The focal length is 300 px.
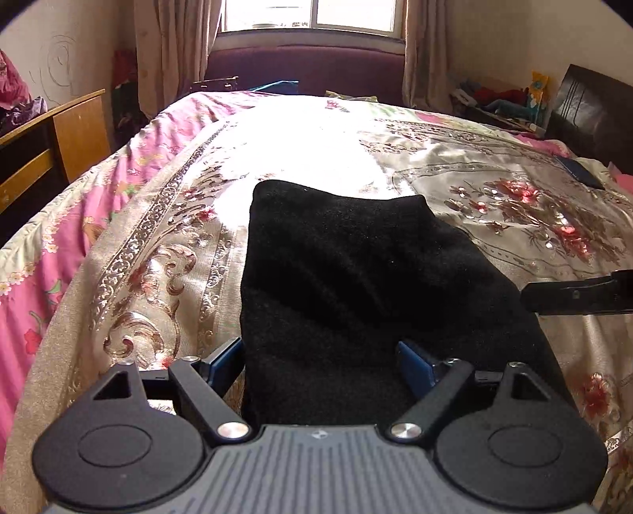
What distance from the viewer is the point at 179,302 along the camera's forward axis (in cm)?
22.3

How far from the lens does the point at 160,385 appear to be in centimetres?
8.3

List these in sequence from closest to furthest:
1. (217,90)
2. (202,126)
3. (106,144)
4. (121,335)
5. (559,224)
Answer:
(121,335)
(559,224)
(202,126)
(106,144)
(217,90)

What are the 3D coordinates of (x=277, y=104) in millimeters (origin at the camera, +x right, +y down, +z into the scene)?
(-134, -561, 853)

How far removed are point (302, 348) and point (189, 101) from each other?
1.12m

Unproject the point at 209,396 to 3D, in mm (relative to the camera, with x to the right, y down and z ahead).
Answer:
(-31, 34, 74)

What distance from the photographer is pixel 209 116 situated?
74.4 cm

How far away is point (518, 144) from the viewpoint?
0.85 m

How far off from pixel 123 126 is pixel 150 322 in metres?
2.18

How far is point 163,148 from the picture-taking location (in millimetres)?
534

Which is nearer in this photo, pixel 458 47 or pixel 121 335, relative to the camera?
pixel 121 335

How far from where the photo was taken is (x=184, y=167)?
0.43 metres

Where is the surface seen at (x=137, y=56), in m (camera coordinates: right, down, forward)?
(-1.236, -1.493, 1.302)

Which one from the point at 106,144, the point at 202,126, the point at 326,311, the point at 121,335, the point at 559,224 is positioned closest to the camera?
the point at 326,311

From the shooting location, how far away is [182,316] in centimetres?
21.5

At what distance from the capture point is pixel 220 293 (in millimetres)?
232

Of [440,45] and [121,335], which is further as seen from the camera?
[440,45]

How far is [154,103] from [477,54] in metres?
2.48

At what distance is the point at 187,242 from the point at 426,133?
2.310 feet

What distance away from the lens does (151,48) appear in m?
1.30

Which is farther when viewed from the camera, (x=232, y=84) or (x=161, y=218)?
(x=232, y=84)

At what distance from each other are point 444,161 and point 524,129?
1402 millimetres

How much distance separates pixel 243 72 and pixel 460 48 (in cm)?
165.7
